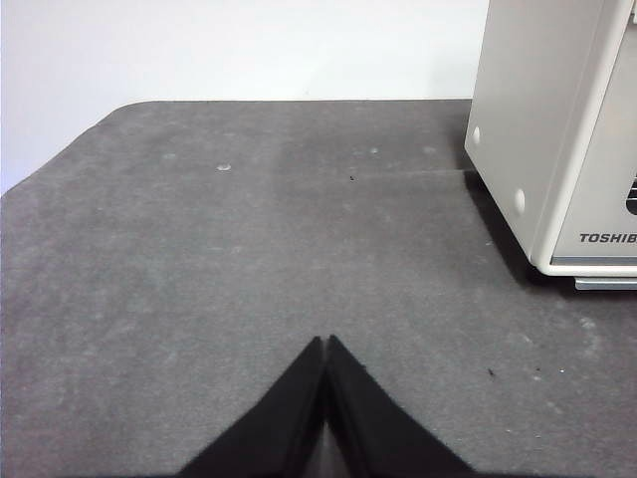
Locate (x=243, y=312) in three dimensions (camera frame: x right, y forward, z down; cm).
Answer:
(-5.7, 30.9, 5.0)

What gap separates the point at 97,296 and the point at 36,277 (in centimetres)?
6.0

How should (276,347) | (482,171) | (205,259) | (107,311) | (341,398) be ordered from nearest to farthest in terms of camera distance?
1. (341,398)
2. (276,347)
3. (107,311)
4. (205,259)
5. (482,171)

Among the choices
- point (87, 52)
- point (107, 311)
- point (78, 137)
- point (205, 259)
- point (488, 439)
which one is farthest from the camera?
point (87, 52)

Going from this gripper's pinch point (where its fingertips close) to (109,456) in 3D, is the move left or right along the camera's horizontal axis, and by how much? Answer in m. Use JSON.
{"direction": "left", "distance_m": 0.107}

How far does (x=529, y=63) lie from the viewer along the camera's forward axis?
30.7 centimetres

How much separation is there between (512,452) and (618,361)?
0.099 meters

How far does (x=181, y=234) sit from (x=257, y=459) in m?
0.344

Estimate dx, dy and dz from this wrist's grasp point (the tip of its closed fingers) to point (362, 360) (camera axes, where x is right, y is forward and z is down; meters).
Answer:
(0.021, 0.148, 0.043)

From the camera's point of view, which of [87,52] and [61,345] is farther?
[87,52]

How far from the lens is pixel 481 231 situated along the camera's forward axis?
386 mm

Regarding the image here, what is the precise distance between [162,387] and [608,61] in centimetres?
28.9

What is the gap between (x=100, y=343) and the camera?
28.7cm

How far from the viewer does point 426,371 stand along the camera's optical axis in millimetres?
263

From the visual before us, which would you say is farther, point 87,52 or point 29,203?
point 87,52

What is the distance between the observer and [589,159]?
0.247 metres

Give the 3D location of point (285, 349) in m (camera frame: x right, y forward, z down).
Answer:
(-0.025, 0.280, 0.068)

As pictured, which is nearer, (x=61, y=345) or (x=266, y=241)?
(x=61, y=345)

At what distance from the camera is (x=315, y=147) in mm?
553

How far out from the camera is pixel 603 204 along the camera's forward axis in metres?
0.262

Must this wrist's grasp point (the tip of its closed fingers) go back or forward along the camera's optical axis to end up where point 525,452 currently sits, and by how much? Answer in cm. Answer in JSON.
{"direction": "forward", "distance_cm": 9.8}

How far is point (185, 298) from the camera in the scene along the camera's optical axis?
32.2 centimetres

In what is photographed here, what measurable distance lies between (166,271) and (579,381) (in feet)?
0.940

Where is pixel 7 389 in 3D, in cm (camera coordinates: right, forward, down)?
(-18.2, 25.8, 8.6)

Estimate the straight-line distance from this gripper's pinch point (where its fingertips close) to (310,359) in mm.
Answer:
19

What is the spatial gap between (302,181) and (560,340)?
0.941ft

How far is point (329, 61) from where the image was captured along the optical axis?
0.681 metres
